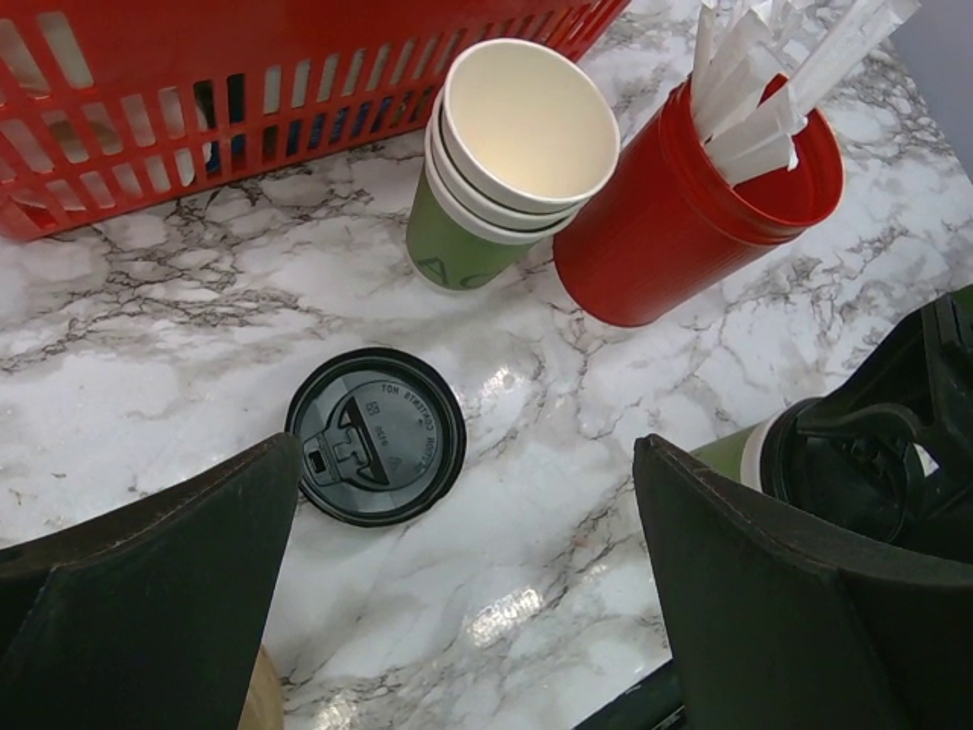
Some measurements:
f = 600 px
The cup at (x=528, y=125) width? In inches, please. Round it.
3 inches
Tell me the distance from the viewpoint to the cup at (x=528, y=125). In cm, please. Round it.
28 centimetres
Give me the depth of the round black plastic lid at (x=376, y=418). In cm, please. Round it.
32 centimetres
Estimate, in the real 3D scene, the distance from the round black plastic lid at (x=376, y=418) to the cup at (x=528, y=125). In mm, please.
166 millimetres
